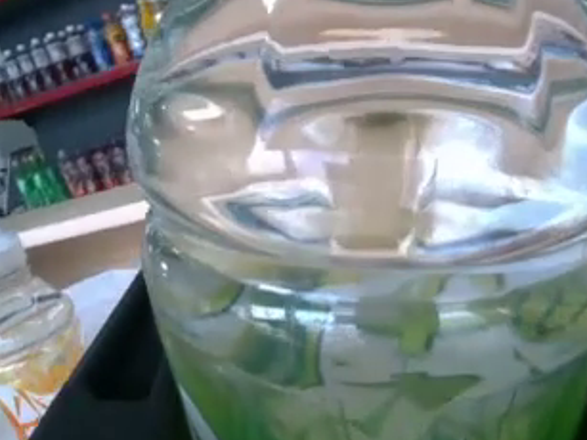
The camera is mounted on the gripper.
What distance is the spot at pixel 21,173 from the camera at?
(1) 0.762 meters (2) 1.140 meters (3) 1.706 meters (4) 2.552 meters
(4) 2.552 meters
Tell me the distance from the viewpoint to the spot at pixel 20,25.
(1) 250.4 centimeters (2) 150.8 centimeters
(1) 250.4 centimeters
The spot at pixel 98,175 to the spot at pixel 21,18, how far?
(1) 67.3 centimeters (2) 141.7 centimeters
(1) 67.3 centimeters
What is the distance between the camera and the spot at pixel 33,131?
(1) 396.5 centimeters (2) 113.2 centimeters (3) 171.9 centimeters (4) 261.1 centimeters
(4) 261.1 centimeters
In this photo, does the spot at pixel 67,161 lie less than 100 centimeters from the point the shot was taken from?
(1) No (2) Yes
(1) No
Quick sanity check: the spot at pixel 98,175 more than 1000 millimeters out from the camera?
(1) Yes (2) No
(1) Yes
